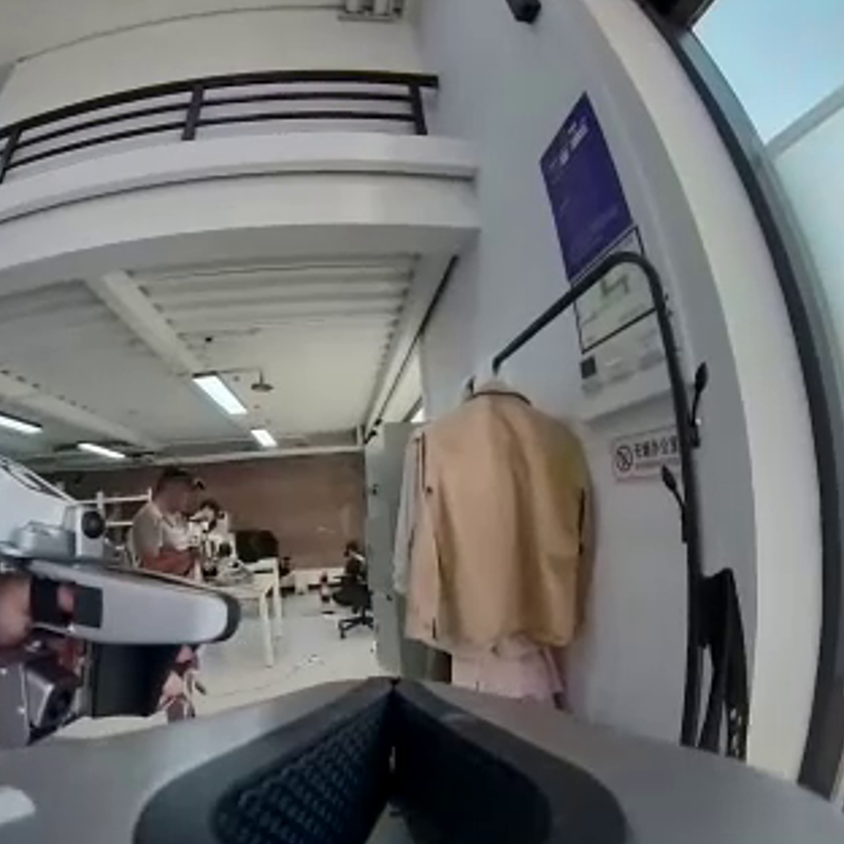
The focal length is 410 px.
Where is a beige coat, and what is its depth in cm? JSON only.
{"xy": [504, 509], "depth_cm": 113.7}
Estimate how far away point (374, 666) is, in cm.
368.0
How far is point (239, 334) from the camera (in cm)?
326.1
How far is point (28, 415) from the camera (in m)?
4.011
